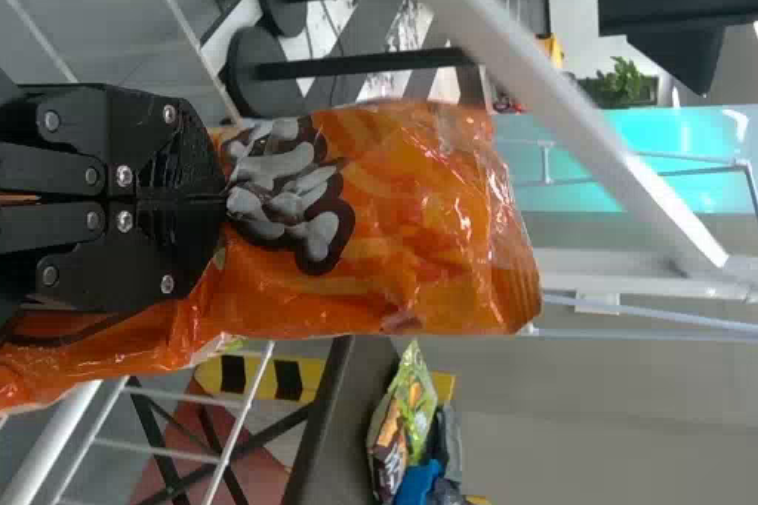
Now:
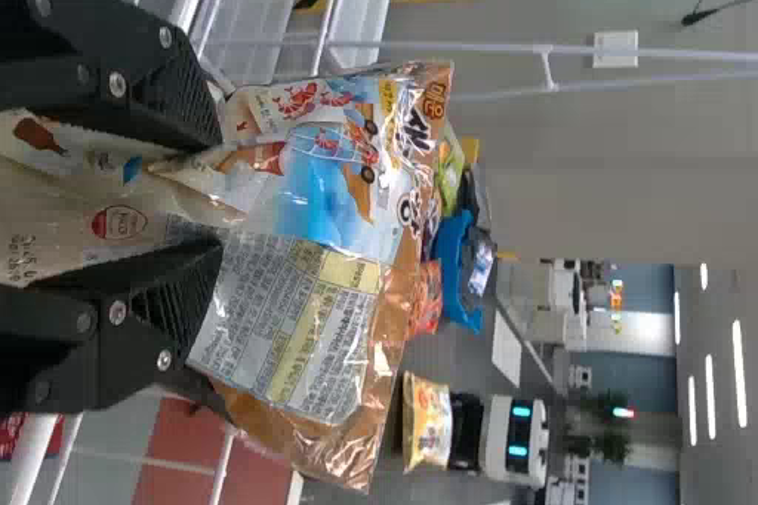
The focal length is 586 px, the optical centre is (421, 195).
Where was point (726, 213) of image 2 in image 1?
[717, 484]
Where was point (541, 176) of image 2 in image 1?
[518, 424]
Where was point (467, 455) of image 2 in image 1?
out of view
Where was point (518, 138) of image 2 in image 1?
[496, 379]
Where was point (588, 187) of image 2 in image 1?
[568, 440]
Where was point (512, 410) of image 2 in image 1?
out of view
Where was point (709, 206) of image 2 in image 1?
[699, 474]
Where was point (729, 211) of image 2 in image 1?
[720, 481]
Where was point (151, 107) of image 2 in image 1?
on the gripper
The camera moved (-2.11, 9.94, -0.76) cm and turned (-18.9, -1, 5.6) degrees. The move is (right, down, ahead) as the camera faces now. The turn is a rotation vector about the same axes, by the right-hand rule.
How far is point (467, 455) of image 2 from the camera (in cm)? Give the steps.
In image 1: out of view, so can't triangulate
Depth by eye ≈ 427.2 cm
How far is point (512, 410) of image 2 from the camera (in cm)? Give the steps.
In image 1: out of view, so can't triangulate
Depth by eye ≈ 423.4 cm
